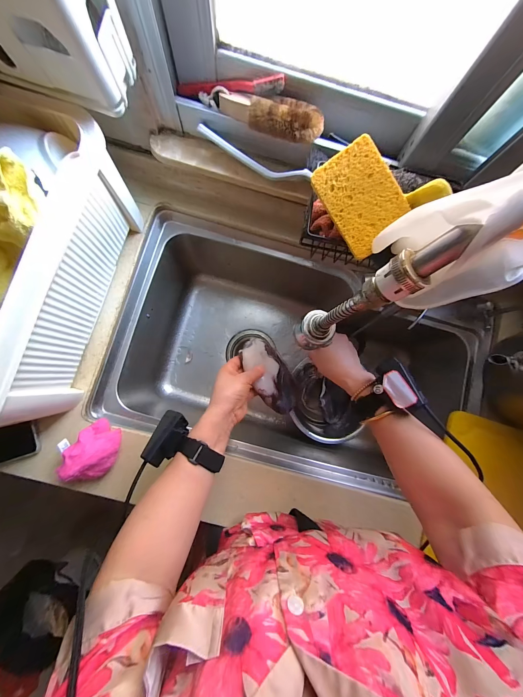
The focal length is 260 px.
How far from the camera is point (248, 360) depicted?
433 mm

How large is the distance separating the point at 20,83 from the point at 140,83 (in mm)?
141

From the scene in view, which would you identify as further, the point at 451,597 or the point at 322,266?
the point at 322,266

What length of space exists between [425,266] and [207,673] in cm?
31.0

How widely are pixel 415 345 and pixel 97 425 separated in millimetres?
736

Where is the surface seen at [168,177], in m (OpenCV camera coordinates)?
(-0.176, -0.325, 0.495)

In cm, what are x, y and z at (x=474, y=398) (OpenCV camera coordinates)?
(44.1, 10.4, 54.0)

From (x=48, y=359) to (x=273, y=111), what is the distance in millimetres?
463

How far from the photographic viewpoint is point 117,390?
19.72 inches

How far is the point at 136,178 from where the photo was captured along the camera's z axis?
49.0 cm

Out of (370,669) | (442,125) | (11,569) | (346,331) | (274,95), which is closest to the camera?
(370,669)

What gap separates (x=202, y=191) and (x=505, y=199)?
49.2 cm

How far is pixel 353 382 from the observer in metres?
0.376

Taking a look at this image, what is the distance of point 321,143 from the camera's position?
0.389 metres

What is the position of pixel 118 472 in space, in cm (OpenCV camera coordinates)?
(-24.6, 21.4, 44.9)

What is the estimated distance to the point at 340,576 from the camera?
0.704 ft

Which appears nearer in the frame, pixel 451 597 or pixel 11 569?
pixel 451 597

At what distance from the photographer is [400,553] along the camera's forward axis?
0.240 metres

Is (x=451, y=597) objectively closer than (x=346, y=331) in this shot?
Yes

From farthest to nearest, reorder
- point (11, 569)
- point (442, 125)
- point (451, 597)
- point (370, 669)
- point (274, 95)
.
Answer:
point (11, 569), point (274, 95), point (442, 125), point (451, 597), point (370, 669)

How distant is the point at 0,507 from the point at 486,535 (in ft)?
6.603

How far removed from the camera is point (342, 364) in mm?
394

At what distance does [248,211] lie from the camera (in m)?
0.521
